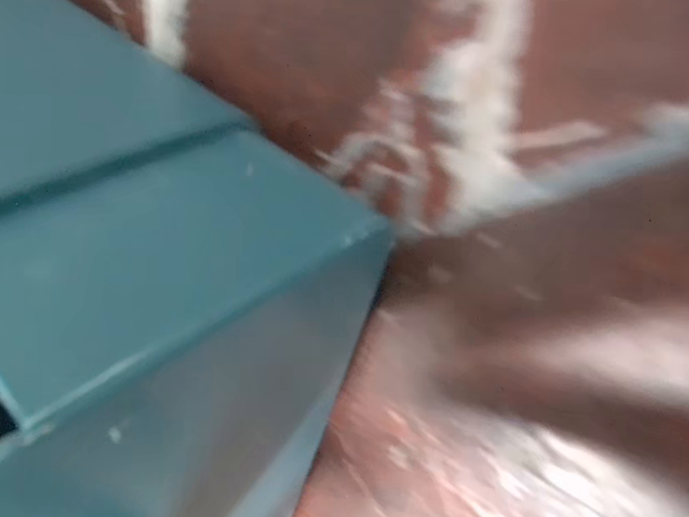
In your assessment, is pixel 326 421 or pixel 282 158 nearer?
pixel 282 158

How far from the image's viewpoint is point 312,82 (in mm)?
99

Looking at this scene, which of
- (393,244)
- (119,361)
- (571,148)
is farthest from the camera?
(393,244)

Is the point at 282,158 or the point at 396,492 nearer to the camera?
the point at 282,158

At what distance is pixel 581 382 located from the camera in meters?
0.090

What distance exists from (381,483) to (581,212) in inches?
2.77

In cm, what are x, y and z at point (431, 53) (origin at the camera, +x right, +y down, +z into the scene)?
(1.1, -2.7, 8.5)

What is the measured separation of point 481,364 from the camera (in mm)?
99

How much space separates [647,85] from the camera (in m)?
0.072

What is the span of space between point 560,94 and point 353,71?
0.031 meters

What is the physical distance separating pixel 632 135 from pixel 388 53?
0.034 metres

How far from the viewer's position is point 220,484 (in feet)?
0.302

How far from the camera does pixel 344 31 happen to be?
0.091 metres

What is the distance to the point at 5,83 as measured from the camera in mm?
90

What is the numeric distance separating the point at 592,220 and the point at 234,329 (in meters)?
0.048

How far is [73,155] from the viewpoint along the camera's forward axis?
8.0 centimetres

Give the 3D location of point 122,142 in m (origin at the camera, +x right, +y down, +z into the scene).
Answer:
(-0.036, -0.018, 0.087)

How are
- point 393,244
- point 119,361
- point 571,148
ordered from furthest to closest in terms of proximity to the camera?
point 393,244, point 571,148, point 119,361

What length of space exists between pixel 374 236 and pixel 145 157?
39 millimetres

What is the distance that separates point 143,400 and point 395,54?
0.193 ft

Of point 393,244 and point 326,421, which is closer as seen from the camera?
point 393,244

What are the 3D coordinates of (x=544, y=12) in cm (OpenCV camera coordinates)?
(2.3, -2.7, 7.5)

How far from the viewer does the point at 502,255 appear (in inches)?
3.53
